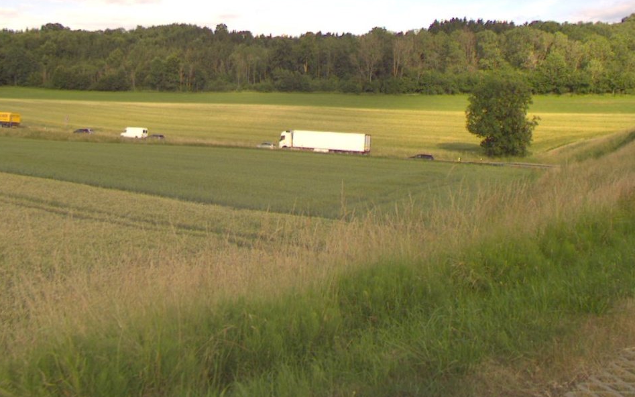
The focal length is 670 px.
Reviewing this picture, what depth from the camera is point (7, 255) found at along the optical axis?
956 inches

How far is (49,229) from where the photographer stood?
30378 mm

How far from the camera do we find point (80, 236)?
96.1 ft

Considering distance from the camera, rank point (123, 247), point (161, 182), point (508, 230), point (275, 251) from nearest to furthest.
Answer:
point (508, 230), point (123, 247), point (275, 251), point (161, 182)

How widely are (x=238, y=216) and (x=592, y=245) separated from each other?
28998 mm

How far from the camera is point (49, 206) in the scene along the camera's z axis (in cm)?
3637

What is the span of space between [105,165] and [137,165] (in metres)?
4.45

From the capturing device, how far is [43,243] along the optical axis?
26696 millimetres

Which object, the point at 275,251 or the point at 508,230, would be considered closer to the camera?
the point at 508,230

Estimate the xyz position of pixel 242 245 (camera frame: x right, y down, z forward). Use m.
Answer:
(-3.42, 2.01, 30.03)

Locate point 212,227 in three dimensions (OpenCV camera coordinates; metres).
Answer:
(-5.37, 1.44, 33.69)

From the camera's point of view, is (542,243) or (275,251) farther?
(275,251)

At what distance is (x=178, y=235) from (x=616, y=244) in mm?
22761

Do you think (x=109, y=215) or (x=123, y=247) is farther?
(x=109, y=215)

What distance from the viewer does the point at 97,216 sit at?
3482cm

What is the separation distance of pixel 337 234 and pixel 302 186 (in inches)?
841

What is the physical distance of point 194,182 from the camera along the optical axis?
51.4 m

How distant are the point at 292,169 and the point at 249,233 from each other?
42.2 metres

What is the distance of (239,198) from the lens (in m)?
45.0

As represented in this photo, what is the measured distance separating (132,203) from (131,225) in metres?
7.41

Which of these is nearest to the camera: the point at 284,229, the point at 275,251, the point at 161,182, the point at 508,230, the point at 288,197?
the point at 508,230

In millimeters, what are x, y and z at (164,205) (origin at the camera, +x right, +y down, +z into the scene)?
(-9259, 468, 39700)

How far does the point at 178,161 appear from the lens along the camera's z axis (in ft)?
247
